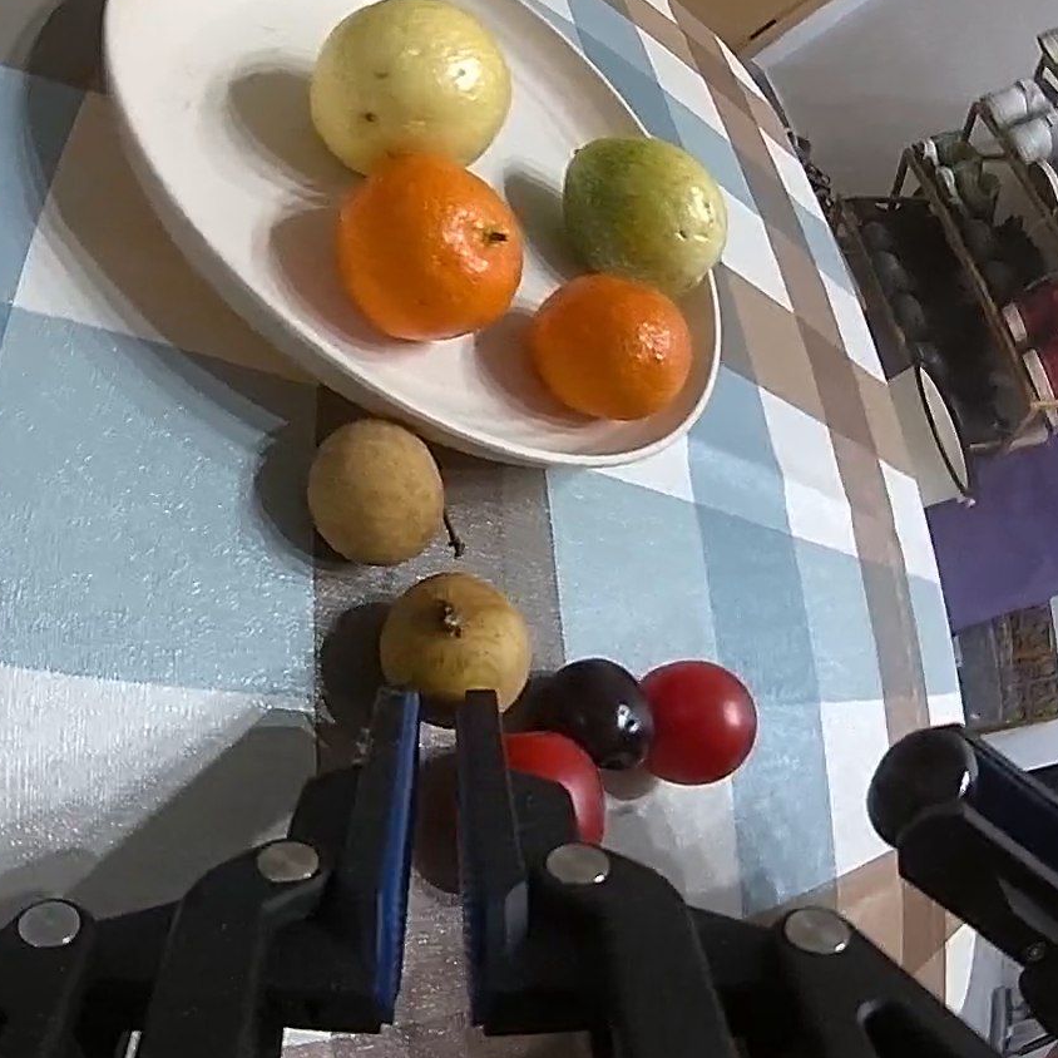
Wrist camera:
(1) What's the as-the-crow-flies distance from the orange @ (425, 237) to the small yellow fruit @ (376, 487)? No need to be exact.
Solution: ~5 cm.
(2) Distance from camera: which is greater, the plate or the orange @ (425, 237)?
Solution: The plate.
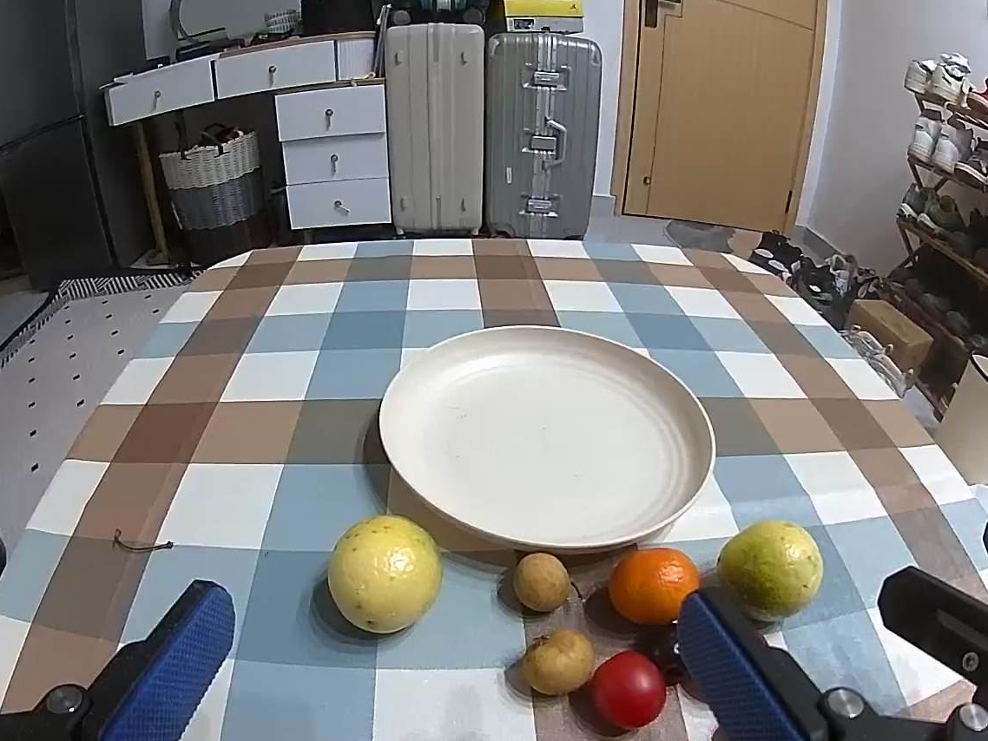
(3) What's the as-the-crow-flies distance from the cream plate @ (549, 438) to the yellow-green fruit @ (385, 563)? No need to be exact.
Solution: ~15 cm.
(4) Distance from camera: which is greater, the cream plate or the yellow-green fruit @ (385, 563)?
Solution: The cream plate.
